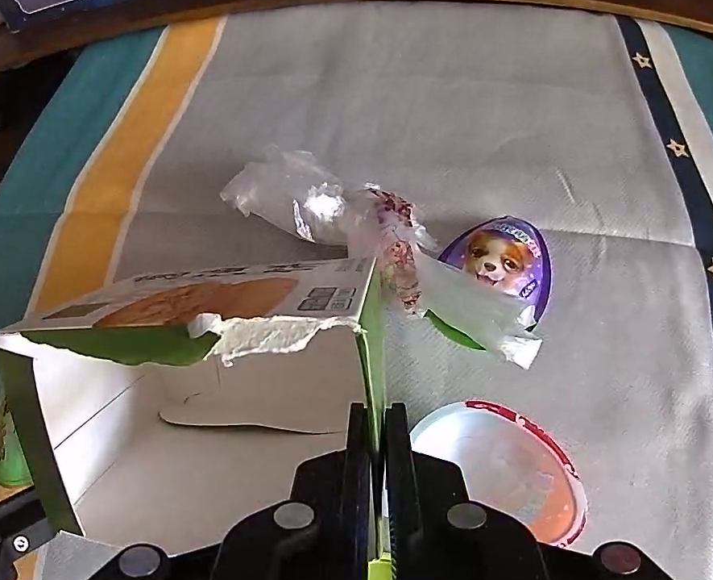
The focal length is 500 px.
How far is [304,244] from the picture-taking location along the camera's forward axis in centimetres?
23.9

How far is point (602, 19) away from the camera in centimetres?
30.8

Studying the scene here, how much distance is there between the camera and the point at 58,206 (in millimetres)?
274

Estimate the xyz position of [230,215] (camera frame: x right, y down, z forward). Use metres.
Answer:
(-0.067, -0.039, 0.253)

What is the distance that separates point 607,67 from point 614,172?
0.10 m

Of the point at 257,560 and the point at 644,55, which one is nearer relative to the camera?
the point at 257,560

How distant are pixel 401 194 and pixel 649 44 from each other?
0.25 meters

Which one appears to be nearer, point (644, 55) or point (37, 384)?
point (37, 384)

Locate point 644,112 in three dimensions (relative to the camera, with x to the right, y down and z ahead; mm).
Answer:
(184, -115, 266)

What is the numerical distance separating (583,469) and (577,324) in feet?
0.21

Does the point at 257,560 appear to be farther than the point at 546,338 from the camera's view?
No

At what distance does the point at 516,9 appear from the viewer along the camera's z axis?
1.047 ft

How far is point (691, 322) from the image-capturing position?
0.650ft

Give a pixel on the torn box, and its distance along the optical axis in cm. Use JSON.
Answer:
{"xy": [190, 334], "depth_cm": 9.5}

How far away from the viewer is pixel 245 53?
32.5 cm

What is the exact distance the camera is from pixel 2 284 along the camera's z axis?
251mm

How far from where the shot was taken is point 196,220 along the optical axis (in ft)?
0.83

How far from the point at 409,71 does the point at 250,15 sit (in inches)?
5.87
